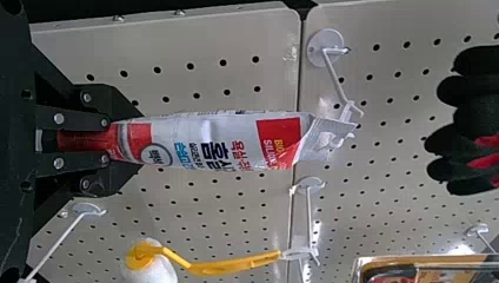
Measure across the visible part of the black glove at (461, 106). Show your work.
True span ≈ 9.5 cm
Edge pixels: (461, 53), (461, 195)
Apparent span = 195 - 53 = 142 px
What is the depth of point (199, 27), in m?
0.207
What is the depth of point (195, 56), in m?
0.221
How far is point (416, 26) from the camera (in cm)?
22.6
